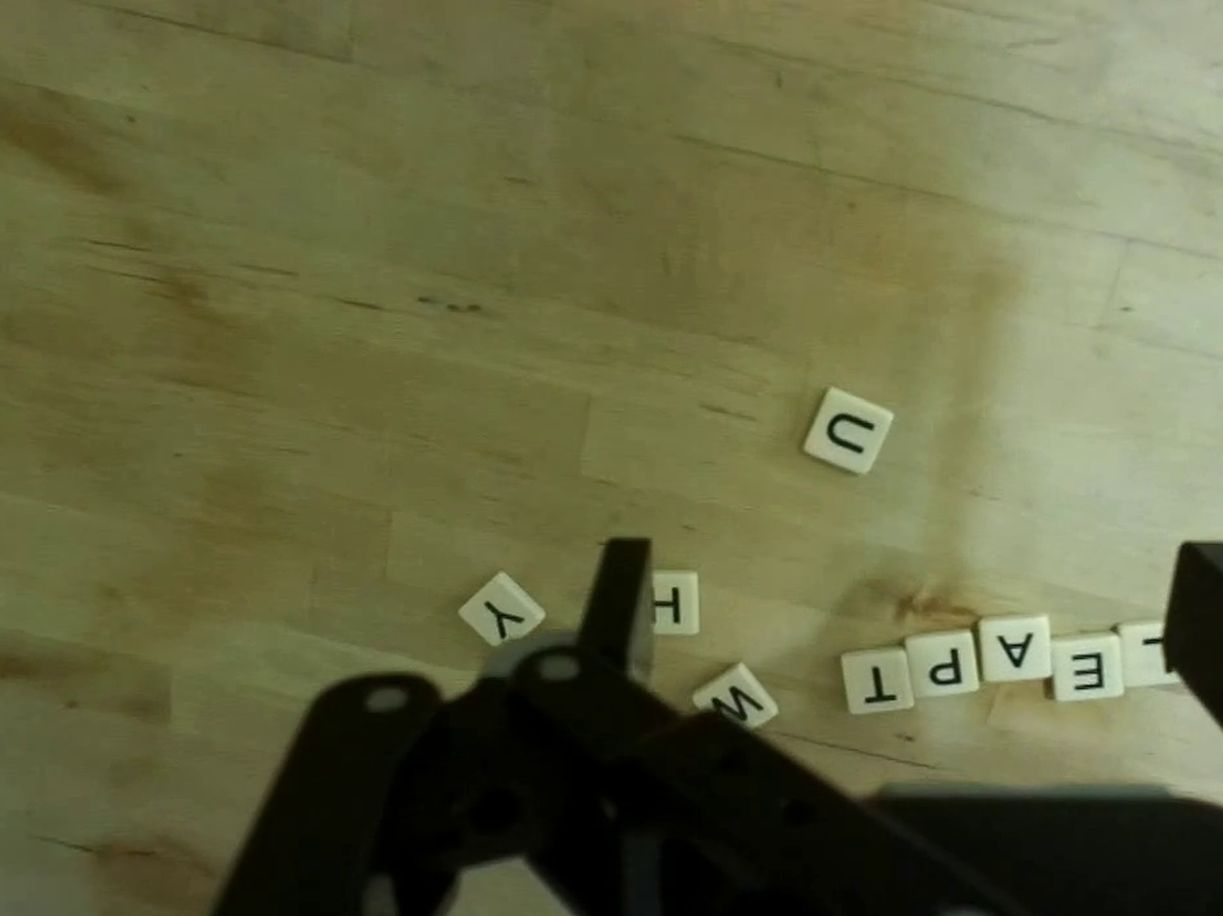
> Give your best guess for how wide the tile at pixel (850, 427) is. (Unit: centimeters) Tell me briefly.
Around 1.9 cm across.
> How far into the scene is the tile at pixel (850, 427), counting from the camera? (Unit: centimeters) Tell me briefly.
Close to 25.3 cm.
